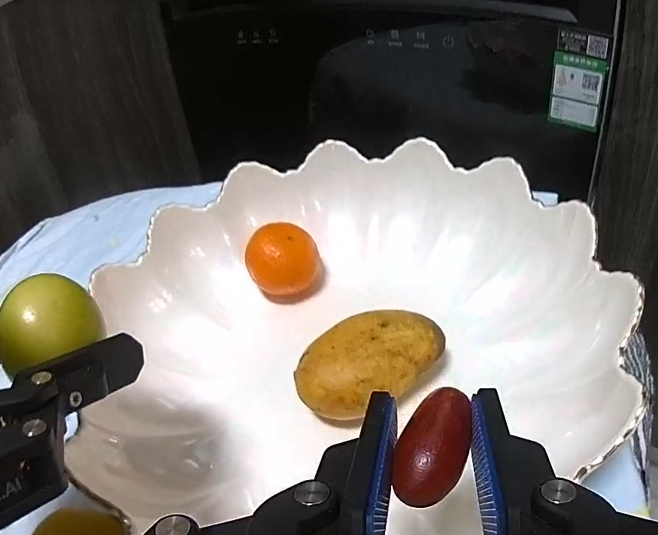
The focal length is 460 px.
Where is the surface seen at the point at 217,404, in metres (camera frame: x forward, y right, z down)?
(0.243, -0.064, 0.073)

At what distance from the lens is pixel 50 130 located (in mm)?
545

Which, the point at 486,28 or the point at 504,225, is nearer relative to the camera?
the point at 504,225

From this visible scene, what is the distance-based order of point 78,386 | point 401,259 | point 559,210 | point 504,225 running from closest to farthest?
1. point 78,386
2. point 559,210
3. point 504,225
4. point 401,259

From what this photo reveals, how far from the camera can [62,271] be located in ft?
1.246

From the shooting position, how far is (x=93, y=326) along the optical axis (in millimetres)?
152

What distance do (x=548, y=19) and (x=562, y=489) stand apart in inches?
14.04

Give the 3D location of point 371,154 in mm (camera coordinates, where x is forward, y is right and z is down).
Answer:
(511, 46, -127)

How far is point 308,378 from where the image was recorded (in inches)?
8.23

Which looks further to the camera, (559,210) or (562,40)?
(562,40)

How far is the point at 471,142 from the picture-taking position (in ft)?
1.379

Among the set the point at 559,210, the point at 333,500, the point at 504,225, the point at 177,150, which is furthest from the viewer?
the point at 177,150

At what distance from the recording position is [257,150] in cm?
62.6

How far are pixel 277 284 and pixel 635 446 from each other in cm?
21.6

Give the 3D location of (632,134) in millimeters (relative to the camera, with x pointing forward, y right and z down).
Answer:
(312, 244, -115)

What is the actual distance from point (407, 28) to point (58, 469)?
0.417 meters

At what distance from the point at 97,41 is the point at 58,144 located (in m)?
0.152

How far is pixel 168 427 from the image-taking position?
0.224m

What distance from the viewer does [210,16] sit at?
1.708ft

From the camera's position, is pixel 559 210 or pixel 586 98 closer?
pixel 559 210

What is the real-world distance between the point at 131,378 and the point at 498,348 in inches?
7.09

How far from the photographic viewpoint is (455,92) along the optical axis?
39.7 centimetres

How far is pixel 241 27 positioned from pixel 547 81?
1.189 feet
